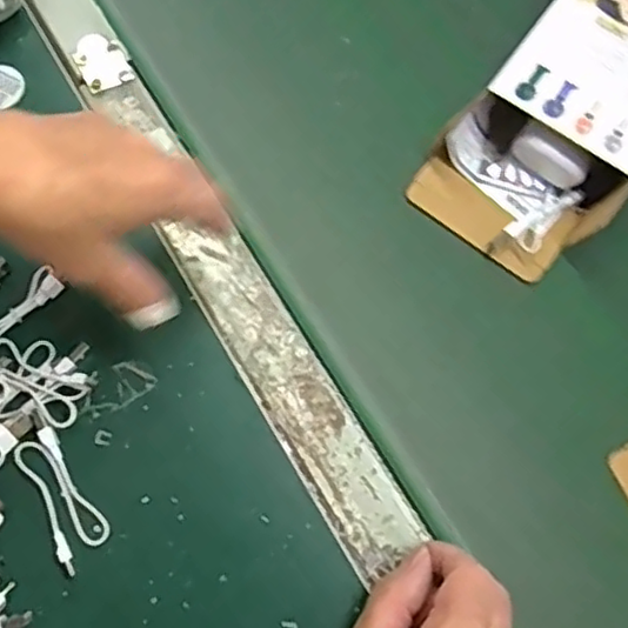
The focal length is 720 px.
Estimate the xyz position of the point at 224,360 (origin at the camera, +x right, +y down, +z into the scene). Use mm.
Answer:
(-52, 25, 410)

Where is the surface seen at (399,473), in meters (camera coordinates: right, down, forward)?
(0.043, 0.084, 0.412)

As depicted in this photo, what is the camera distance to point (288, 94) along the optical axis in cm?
57.7

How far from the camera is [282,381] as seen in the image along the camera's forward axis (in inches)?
16.43

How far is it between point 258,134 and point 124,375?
271 millimetres

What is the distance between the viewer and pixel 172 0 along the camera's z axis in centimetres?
52.7

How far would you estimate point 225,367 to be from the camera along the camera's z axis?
409mm

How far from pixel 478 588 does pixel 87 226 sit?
0.238 meters

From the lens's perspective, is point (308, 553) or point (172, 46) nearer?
point (308, 553)

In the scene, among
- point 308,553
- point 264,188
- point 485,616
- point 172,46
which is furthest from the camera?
point 264,188

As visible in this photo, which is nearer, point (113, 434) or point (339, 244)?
point (113, 434)

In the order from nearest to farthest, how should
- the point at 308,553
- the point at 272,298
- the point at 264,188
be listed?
1. the point at 308,553
2. the point at 272,298
3. the point at 264,188

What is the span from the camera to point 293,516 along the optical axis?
39.0 centimetres

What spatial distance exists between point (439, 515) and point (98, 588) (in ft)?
0.586

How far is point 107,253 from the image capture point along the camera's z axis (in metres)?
0.305

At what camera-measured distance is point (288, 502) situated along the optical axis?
392 millimetres

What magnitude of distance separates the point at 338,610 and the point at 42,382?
18.9 cm

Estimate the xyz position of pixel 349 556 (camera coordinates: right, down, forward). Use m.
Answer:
(0.016, 0.122, 0.395)

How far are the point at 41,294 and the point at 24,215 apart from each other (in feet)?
0.441

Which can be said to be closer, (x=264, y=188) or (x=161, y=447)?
(x=161, y=447)

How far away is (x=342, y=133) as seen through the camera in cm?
58.7

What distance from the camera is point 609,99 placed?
44.5cm

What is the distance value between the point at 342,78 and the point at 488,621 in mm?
397
